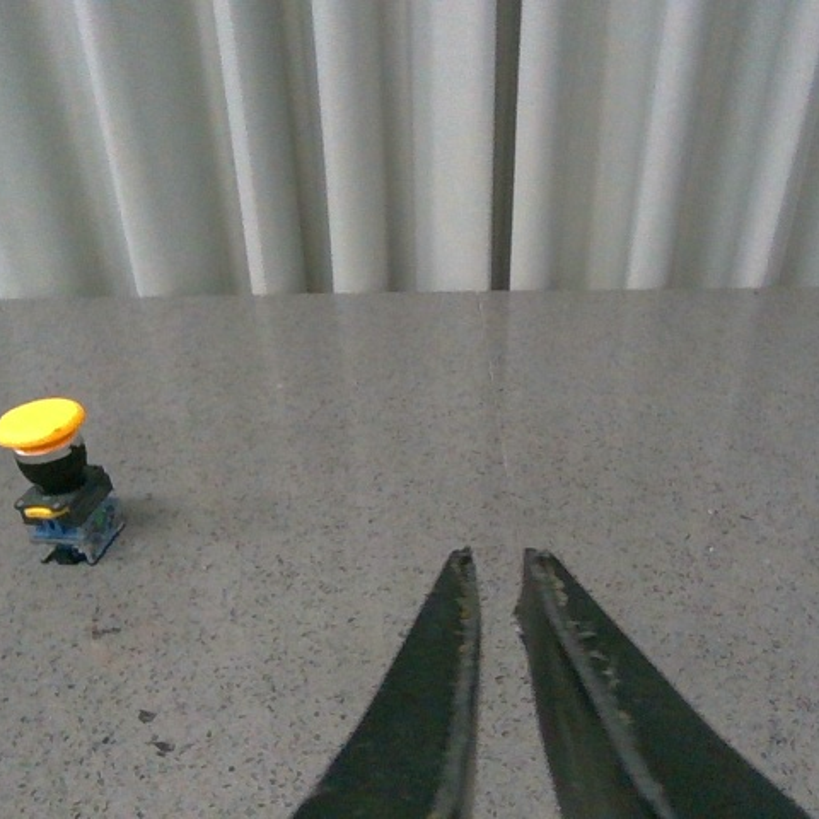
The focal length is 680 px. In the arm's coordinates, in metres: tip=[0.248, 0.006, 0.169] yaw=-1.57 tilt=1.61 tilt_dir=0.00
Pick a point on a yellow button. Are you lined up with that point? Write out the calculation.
Yellow button: pixel (46, 422)
Going straight down, the gripper lands: below the image
Gap right in the image ≈ -0.177 m
Gap up in the image ≈ 0.187 m
Image right, in the arm's axes = (cos(yaw), sin(yaw)) = (cos(-1.57), sin(-1.57)) = (0.001, -1.000)
Image up, in the arm's axes = (-sin(yaw), cos(yaw)) = (1.000, 0.001)
Move = gap right × image right + gap up × image up = -0.177 × (0.001, -1.000) + 0.187 × (1.000, 0.001) = (0.187, 0.177) m
New position = tip + move = (0.248, 0.006) + (0.187, 0.177) = (0.435, 0.183) m
Length of the move = √(0.187² + 0.177²) = 0.257 m
Lined up (within 0.02 m)? 0.257 ≥ 0.02, so no
